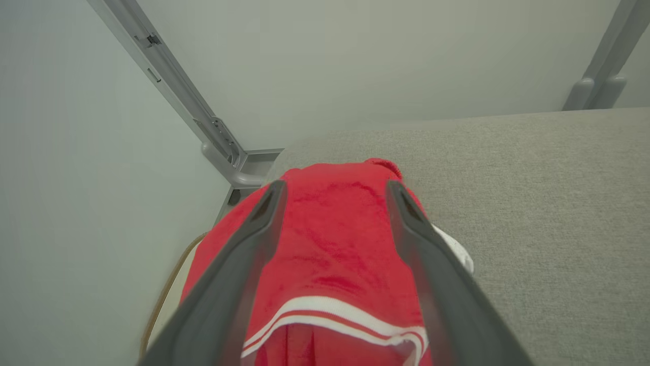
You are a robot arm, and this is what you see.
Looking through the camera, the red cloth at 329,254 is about 174 mm away.
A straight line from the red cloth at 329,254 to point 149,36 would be 676 mm long.
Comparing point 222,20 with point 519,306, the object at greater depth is point 222,20.
